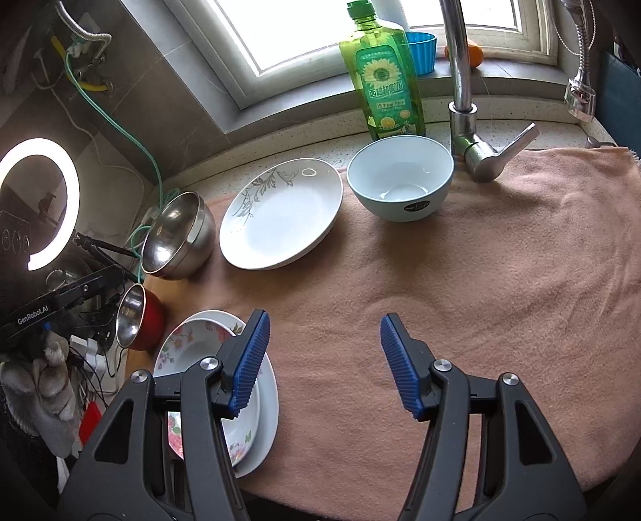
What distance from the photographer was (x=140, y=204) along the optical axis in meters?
0.59

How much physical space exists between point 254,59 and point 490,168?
53.8 cm

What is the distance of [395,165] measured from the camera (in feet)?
0.86

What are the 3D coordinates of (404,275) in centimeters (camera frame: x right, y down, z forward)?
(8.0, 2.2, 23.2)

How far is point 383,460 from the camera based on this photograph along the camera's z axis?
0.15m

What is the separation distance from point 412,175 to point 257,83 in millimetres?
450

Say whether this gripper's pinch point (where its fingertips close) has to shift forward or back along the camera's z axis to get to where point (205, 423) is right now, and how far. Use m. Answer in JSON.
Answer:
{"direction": "back", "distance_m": 0.080}

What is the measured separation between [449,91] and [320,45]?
0.29m

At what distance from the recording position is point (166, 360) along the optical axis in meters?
0.25

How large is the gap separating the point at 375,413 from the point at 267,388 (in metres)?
0.10

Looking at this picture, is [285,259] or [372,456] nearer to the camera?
[372,456]

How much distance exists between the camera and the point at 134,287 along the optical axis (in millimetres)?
329

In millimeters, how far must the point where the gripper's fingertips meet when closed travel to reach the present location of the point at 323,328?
117

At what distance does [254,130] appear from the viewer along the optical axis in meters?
0.46

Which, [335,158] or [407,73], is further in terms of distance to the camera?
[335,158]

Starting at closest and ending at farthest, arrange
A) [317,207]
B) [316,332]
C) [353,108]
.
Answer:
[316,332], [317,207], [353,108]

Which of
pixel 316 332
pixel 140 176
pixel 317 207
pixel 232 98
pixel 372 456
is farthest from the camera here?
pixel 140 176

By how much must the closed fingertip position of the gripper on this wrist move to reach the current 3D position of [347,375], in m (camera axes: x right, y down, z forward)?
(0.022, 0.076, 0.079)

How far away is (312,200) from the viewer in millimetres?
332

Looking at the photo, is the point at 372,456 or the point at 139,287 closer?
the point at 372,456

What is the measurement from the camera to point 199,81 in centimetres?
38.6

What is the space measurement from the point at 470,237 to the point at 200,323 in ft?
1.01

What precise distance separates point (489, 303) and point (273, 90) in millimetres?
578

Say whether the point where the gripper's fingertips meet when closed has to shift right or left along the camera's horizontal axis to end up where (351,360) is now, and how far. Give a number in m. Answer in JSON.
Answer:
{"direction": "right", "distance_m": 0.026}

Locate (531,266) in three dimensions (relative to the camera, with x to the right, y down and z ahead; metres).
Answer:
(0.208, 0.013, 0.179)

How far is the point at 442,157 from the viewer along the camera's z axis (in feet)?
0.72

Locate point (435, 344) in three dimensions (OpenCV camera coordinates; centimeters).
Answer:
(10.1, 8.1, 19.3)
